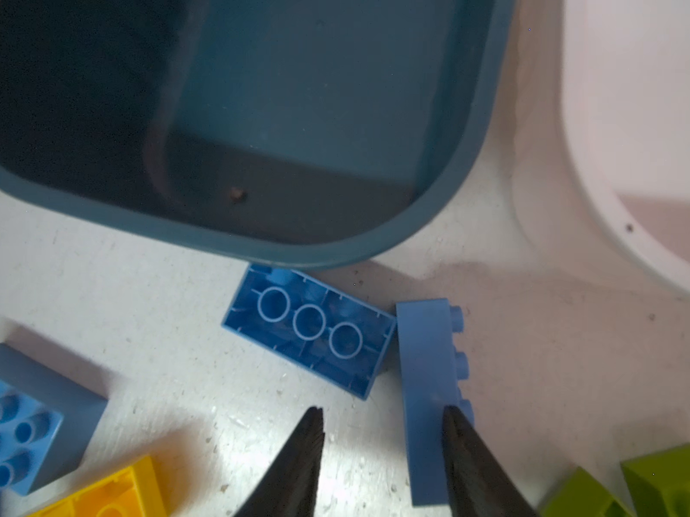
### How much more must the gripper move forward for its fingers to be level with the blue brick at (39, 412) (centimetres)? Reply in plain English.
Counting only the direction the gripper points, the blue brick at (39, 412) is ahead of the jaw tips by 1.9 cm.

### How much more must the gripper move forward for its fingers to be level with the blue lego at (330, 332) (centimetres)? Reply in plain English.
Counting only the direction the gripper points, the blue lego at (330, 332) is ahead of the jaw tips by 2.9 cm.

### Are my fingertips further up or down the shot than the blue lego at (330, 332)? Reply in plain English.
In the shot, the fingertips appear further down.

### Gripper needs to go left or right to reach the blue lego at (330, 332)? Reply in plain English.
Aligning the TCP with the blue lego at (330, 332) requires a shift to the left.

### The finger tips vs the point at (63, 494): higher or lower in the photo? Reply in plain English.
The finger tips are higher in the photo.

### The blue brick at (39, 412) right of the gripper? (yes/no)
no

